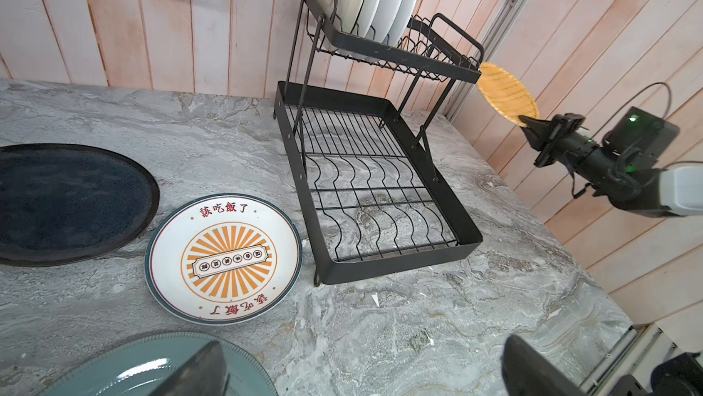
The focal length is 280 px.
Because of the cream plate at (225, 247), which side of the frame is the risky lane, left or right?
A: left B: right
A

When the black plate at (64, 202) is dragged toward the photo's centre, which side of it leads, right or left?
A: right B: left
A

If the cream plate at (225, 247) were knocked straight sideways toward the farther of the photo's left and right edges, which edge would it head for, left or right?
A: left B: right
B

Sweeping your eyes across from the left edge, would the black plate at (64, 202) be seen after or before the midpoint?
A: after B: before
B

